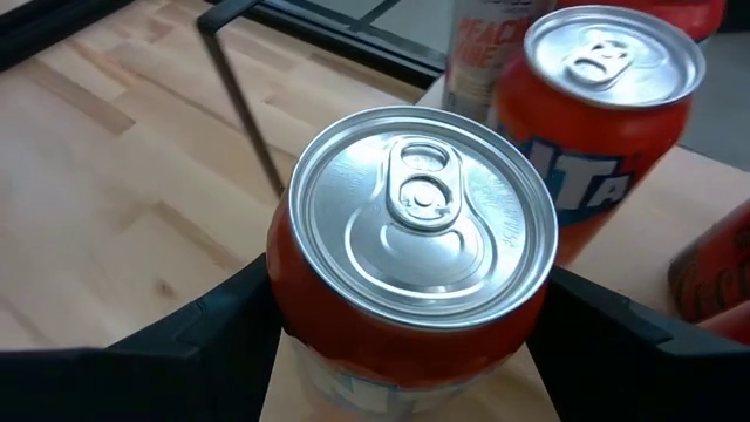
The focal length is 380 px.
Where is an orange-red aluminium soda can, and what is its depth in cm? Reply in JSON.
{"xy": [598, 83], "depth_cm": 11.9}
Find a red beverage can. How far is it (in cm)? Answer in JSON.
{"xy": [413, 233], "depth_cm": 7.3}
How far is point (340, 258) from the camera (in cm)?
6.9
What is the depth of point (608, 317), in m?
0.068
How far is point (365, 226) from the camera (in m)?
0.073
